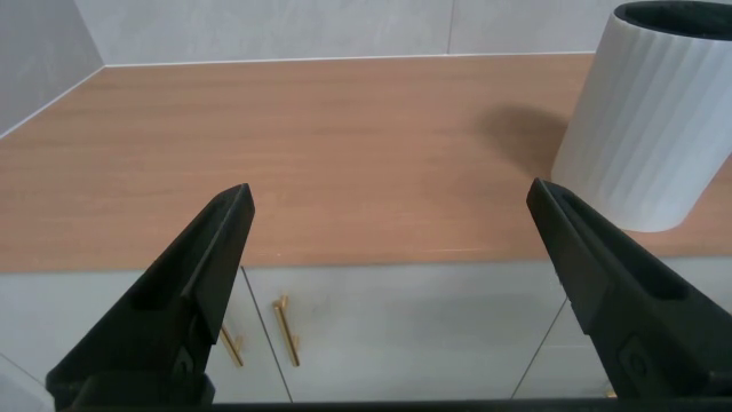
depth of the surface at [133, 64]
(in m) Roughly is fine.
0.84 meters

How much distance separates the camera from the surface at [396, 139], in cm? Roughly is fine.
56 centimeters

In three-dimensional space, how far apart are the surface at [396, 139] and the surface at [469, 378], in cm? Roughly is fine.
42 centimeters

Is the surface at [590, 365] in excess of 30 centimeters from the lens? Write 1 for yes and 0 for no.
1

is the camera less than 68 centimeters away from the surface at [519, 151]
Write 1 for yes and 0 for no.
1

